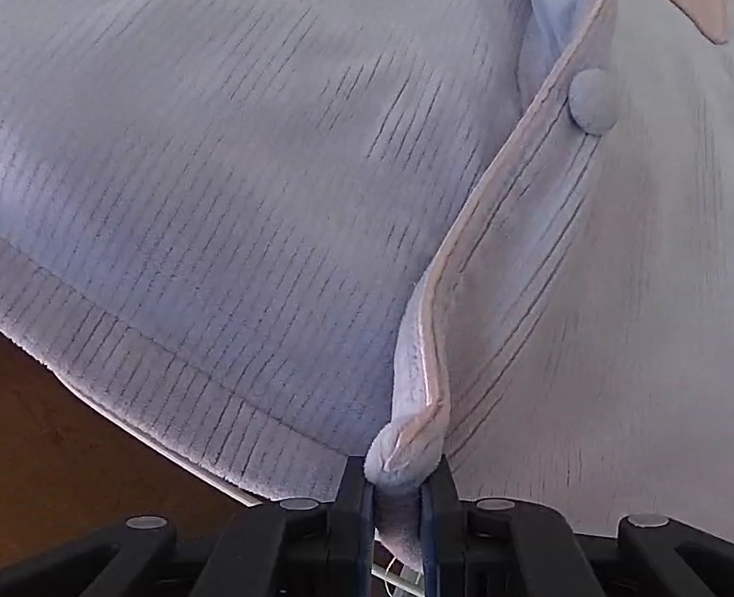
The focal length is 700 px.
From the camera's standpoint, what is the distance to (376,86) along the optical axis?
19.7 centimetres

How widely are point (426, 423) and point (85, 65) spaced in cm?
11.3

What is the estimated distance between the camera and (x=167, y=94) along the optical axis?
0.161 meters

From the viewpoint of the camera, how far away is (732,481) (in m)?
0.203

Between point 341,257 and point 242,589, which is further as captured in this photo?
point 341,257

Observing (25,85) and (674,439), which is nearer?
(25,85)

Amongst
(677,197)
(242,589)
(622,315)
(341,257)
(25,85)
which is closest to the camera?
(242,589)

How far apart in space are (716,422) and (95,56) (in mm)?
215

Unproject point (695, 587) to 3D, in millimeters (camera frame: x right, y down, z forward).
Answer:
(39, 34, 72)

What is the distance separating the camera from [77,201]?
0.149 m

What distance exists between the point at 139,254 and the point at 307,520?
0.081 meters

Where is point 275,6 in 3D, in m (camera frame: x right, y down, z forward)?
(-0.027, -0.085, 0.192)

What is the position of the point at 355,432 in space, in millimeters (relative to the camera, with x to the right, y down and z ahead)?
(-3, 32, 166)

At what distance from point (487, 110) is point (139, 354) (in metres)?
0.130

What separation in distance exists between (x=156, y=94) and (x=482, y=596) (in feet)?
0.430

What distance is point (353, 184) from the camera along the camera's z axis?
182mm

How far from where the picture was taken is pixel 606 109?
0.203 metres

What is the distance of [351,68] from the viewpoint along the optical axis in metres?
0.196

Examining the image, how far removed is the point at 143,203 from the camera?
154 mm

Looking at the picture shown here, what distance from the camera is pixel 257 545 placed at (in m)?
0.088

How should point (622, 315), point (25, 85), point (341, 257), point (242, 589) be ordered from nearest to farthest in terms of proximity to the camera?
point (242, 589) → point (25, 85) → point (341, 257) → point (622, 315)

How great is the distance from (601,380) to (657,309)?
0.042 metres
